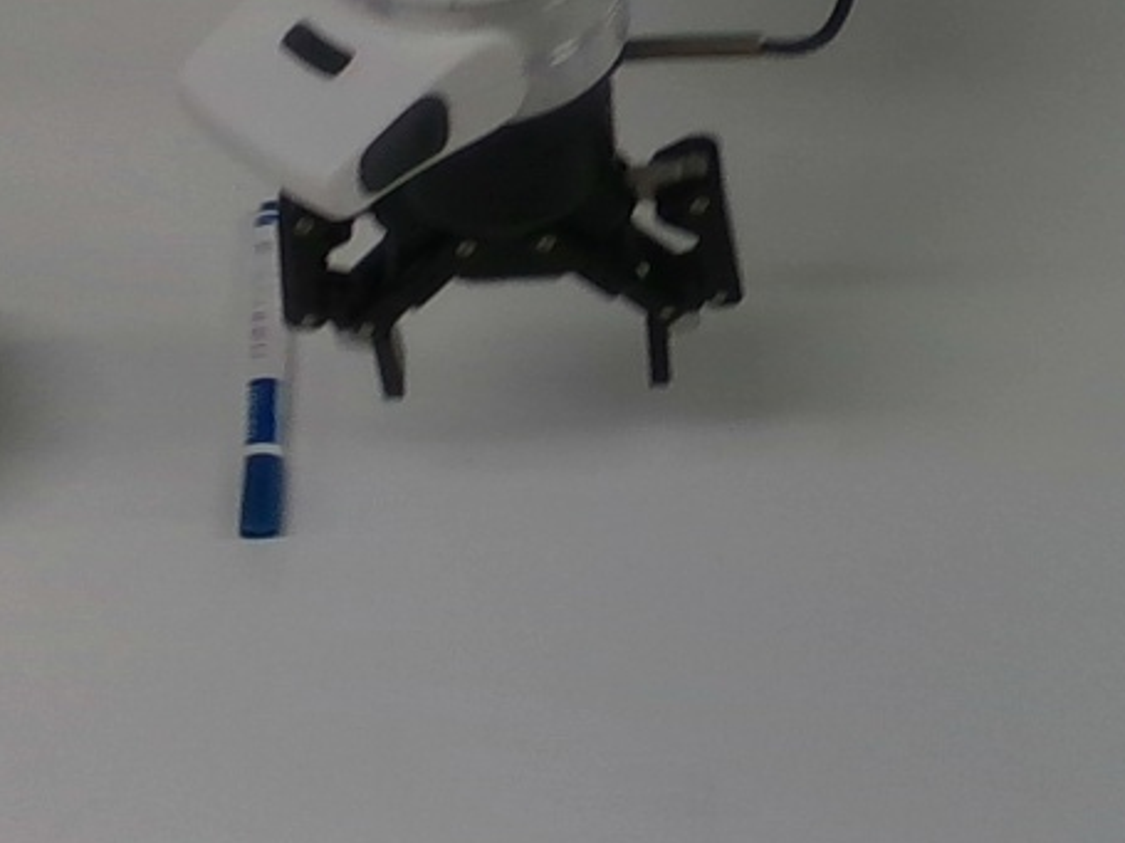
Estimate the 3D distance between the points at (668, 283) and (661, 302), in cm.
0.8
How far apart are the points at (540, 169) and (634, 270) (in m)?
0.086
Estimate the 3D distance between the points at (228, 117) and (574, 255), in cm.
14.3
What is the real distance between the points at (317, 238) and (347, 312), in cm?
4.5
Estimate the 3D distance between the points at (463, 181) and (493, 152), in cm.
1.7
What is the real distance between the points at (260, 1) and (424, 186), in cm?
7.7
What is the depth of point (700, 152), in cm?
70.2
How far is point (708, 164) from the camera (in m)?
0.700
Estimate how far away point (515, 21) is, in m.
0.583
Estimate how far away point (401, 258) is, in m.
0.722
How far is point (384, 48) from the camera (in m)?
0.583
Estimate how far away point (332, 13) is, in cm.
59.0
